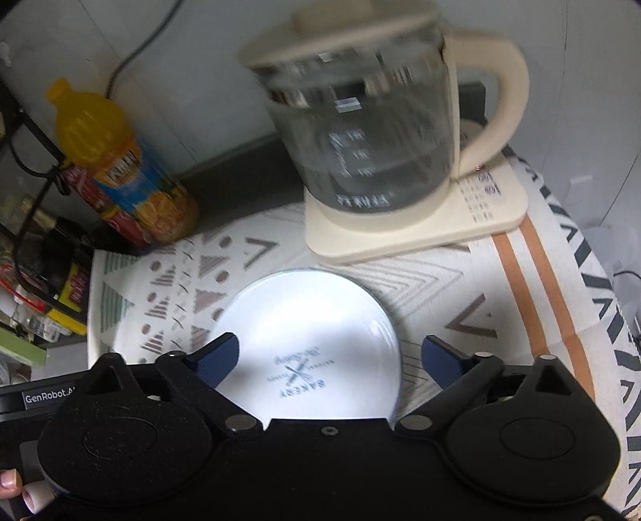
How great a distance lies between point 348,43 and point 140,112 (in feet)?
1.033

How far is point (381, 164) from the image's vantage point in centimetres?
19.3

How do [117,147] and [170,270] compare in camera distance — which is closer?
[117,147]

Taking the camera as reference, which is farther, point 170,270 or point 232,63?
point 170,270

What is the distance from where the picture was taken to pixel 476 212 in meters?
0.243

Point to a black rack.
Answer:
(41, 137)

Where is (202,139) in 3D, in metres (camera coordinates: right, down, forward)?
(-0.171, -0.170, 0.353)

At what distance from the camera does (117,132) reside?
247 millimetres

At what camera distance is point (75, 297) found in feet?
0.980

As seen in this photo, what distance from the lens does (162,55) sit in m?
0.238

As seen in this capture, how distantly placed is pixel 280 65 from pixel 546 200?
28.0cm

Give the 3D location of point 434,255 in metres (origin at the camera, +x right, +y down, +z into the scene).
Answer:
(0.095, -0.009, 0.261)

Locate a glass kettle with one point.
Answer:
(368, 132)

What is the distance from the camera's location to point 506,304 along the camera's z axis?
22.0 cm

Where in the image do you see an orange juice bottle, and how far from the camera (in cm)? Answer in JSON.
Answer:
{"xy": [120, 164], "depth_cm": 26.3}

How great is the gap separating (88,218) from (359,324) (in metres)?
0.460

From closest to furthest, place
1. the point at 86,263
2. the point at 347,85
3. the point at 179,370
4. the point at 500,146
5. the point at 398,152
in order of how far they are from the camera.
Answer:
1. the point at 179,370
2. the point at 347,85
3. the point at 398,152
4. the point at 500,146
5. the point at 86,263

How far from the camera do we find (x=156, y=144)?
34.0 cm

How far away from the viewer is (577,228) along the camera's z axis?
22.4cm

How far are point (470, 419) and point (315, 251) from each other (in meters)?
0.230
